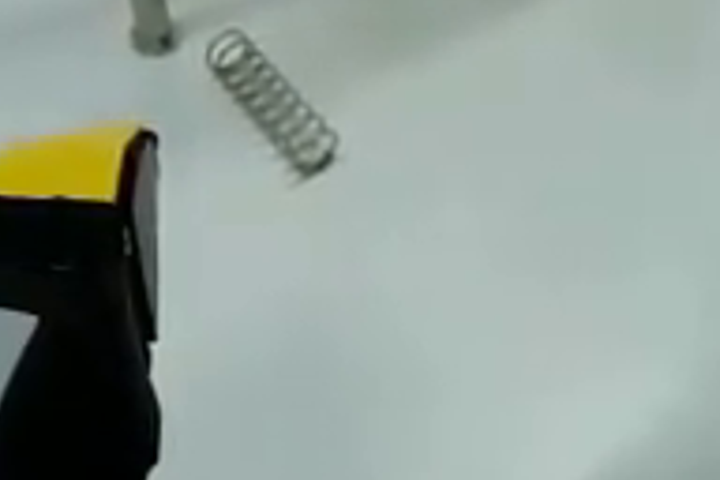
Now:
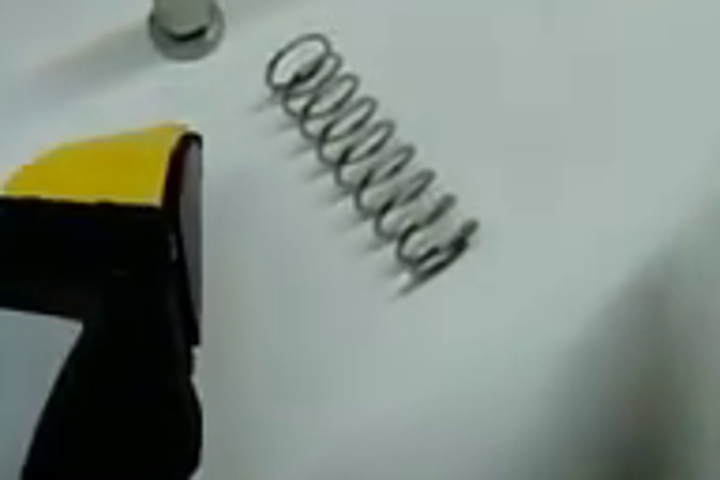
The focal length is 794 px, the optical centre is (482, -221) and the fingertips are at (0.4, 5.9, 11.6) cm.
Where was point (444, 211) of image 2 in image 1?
[321, 135]
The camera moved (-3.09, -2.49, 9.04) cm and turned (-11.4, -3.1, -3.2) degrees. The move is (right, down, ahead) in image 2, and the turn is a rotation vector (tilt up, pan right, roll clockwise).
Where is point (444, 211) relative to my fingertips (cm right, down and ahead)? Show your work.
In image 1: (321, 135)
Lens distortion: noticeable, but triangulation still works here
Without the rotation = (321, 135) rotated by (11.4, 3.1, 3.2) degrees = (360, -51)
Parallax in y = -51 − 211 = -262 px
Pixels from centre = -51 − (-221) = 170 px
Depth = (focal length × move down − pixels from centre × move ahead) / parallax = (794 × (-2.49) − 170 × 9.04) / (-262) = (-1977.06 − 1536.8) / (-262) = -3513.86 / (-262) = 13.4 cm
Right of the camera ≈ -0.7 cm
Down from the camera ≈ 8.2 cm
From the fingertips = (right, down, depth) − fingertips = (-0.7, 8.2, 13.4) − (0.4, 5.9, 11.6) = (-1.1, 2.3, 1.8) cm
Would the fingertips close on that exact spot? no
